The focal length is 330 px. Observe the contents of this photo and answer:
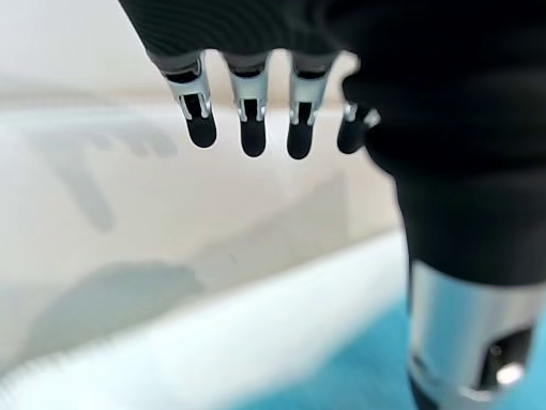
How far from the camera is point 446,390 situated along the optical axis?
2.60 inches

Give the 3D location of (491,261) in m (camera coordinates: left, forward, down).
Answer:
(-0.036, 0.052, 0.009)

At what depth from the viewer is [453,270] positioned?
2.18 inches

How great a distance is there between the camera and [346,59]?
14.20 inches

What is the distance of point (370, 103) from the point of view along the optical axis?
0.057 metres

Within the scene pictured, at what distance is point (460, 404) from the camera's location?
0.217ft

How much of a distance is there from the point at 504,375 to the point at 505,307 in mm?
18

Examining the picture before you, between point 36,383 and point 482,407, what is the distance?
222mm

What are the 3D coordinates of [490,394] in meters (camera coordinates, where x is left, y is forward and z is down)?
(-0.043, 0.062, 0.037)

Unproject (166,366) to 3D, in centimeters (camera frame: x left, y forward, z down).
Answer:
(6.7, 22.2, 10.3)

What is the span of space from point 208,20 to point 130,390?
0.216 meters

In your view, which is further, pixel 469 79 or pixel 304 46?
pixel 304 46

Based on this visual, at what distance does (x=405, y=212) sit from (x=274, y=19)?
48 millimetres

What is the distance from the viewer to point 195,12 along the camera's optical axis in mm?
73

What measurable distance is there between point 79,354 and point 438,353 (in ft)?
0.680

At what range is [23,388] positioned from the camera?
0.638 feet

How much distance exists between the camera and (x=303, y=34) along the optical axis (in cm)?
7.5

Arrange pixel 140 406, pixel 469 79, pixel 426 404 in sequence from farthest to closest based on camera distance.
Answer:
pixel 140 406, pixel 426 404, pixel 469 79

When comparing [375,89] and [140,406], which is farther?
[140,406]

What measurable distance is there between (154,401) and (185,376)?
0.071 ft

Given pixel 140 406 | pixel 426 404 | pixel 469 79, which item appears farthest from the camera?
pixel 140 406

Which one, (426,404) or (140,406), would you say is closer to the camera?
(426,404)

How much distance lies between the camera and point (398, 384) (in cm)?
19.7
